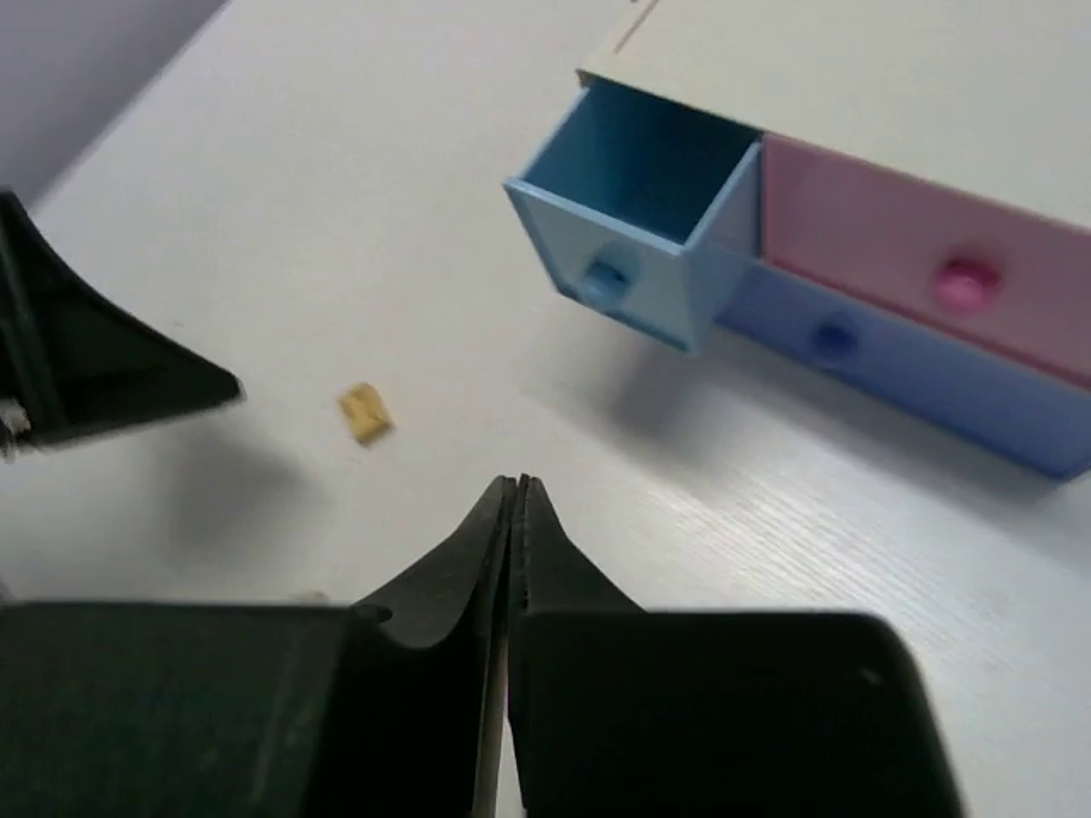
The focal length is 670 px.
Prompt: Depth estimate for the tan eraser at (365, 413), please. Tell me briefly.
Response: The tan eraser at (365, 413) appears at a camera distance of 15.7 inches.

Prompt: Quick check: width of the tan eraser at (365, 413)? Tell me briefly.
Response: The physical width of the tan eraser at (365, 413) comes out to 1.0 inches.

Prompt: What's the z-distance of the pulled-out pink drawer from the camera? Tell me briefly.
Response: The distance between the lens and the pulled-out pink drawer is 8.2 inches.

